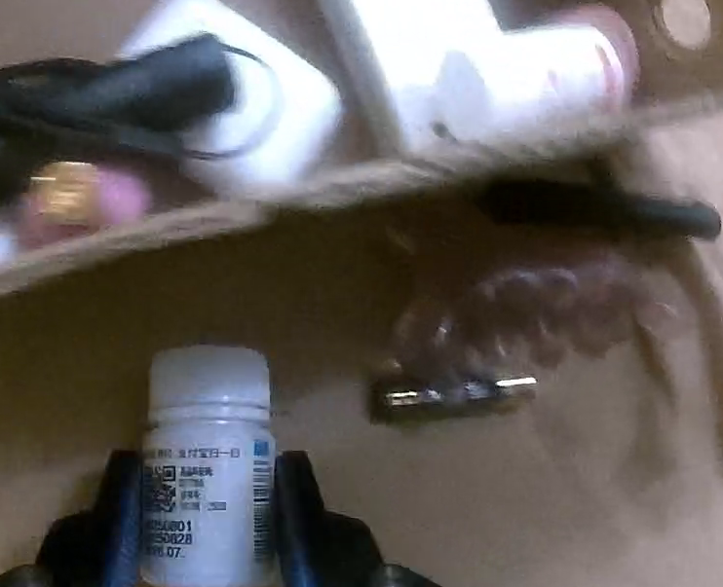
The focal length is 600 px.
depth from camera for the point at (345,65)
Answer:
16 centimeters
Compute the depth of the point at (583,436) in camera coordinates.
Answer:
15 centimeters
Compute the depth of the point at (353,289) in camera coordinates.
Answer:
15 centimeters
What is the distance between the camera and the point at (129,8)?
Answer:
14 centimeters
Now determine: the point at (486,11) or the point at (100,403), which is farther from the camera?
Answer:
the point at (486,11)
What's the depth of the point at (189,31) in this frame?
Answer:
13 centimeters
